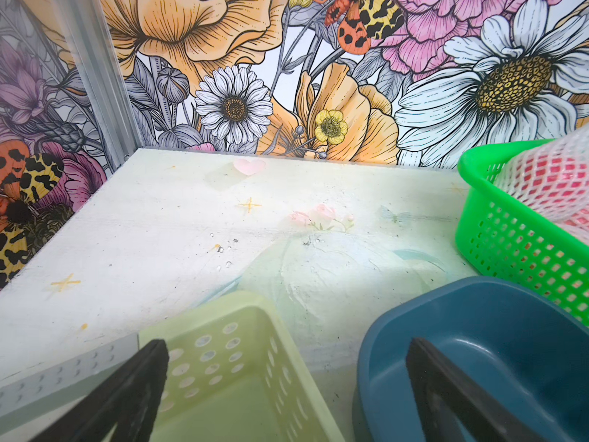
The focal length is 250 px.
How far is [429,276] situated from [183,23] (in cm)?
43.1

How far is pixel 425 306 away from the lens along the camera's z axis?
16.9 centimetres

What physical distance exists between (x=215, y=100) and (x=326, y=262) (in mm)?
302

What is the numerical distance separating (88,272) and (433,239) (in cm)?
37.1

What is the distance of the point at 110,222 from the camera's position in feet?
0.91

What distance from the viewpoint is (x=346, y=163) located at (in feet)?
1.41

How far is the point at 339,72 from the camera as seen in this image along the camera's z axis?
37.7cm

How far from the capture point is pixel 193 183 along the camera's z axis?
1.120ft

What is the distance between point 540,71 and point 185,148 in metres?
0.58

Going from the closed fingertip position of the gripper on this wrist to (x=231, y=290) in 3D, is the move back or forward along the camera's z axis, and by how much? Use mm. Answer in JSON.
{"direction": "forward", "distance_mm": 136}

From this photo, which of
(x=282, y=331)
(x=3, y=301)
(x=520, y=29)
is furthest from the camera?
(x=520, y=29)

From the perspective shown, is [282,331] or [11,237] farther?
[11,237]

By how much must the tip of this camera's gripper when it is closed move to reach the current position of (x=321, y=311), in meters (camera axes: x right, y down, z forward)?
(0.026, 0.028, 0.129)

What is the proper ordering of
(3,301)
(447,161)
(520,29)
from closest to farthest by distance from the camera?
1. (3,301)
2. (520,29)
3. (447,161)

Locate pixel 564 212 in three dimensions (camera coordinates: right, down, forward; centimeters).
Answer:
(25.4, -0.8, 23.7)

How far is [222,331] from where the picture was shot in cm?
12.9

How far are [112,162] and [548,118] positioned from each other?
2.410 feet

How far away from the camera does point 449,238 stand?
0.31 m

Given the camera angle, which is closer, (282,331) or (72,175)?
(282,331)

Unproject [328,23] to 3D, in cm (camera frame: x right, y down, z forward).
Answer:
(4.7, -25.9, 33.8)

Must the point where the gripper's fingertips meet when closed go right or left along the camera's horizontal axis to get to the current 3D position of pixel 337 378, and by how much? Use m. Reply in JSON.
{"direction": "right", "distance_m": 0.033}

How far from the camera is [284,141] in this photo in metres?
0.44

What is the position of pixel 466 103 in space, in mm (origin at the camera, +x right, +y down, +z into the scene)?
(285, -183, 410)

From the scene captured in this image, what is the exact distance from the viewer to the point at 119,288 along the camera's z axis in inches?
8.71

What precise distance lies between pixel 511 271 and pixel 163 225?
0.35 metres

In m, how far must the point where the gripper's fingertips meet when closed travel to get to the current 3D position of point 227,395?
0.10
